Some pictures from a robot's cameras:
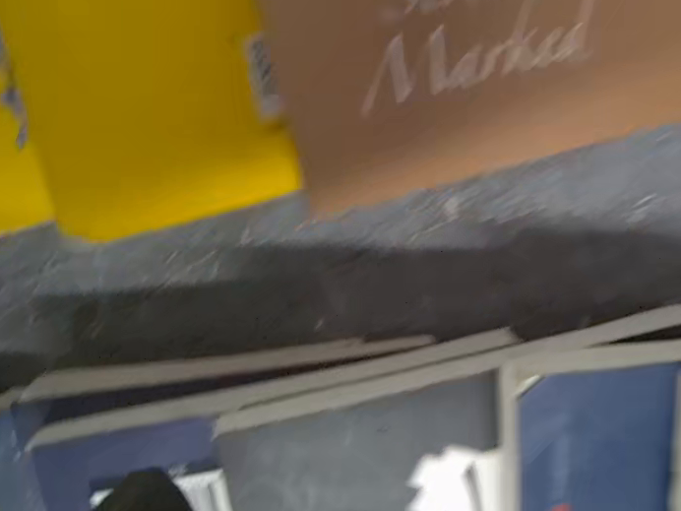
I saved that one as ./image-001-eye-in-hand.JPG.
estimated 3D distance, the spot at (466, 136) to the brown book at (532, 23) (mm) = 32
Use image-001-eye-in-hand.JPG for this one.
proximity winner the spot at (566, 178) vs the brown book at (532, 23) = brown book at (532, 23)
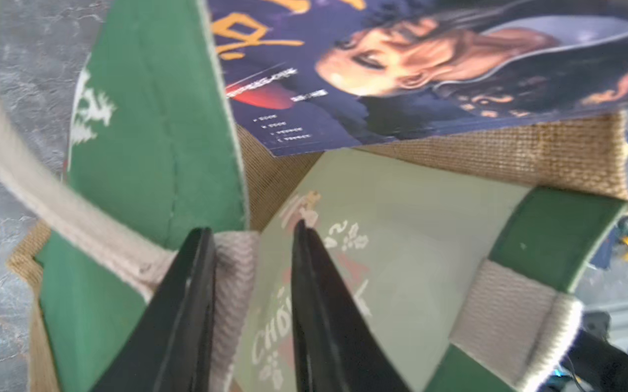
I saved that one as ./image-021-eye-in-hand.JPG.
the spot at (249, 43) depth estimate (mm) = 99
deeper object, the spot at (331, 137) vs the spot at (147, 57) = spot at (331, 137)
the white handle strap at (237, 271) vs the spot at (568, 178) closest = white handle strap at (237, 271)
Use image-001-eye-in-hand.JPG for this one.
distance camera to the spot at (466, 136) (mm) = 165
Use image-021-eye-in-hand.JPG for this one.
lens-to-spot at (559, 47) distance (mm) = 86
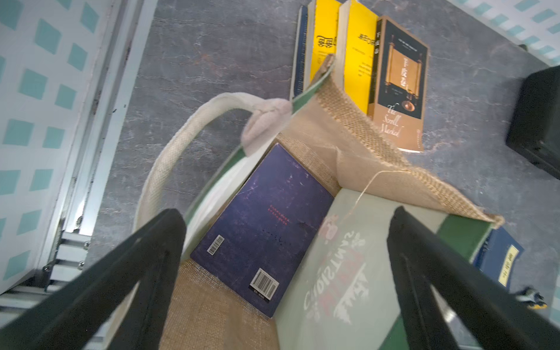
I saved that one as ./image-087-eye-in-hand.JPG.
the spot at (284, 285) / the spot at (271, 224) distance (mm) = 90
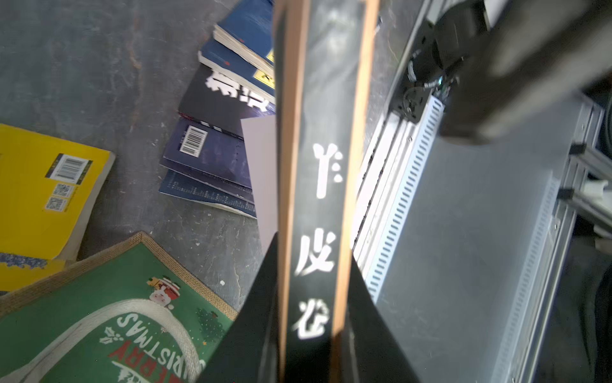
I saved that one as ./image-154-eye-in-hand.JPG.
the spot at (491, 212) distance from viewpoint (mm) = 487
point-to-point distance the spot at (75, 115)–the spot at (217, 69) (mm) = 204
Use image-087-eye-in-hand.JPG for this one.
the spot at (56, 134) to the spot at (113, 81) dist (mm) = 103
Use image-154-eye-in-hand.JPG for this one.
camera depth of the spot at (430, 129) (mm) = 451
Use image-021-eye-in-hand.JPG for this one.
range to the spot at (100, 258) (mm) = 90
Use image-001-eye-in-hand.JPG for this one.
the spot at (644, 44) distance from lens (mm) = 167
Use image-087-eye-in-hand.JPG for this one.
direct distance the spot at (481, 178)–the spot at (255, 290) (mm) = 542
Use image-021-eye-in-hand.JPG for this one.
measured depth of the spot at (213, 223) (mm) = 93
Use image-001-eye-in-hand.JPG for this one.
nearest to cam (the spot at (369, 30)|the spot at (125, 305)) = spot at (369, 30)
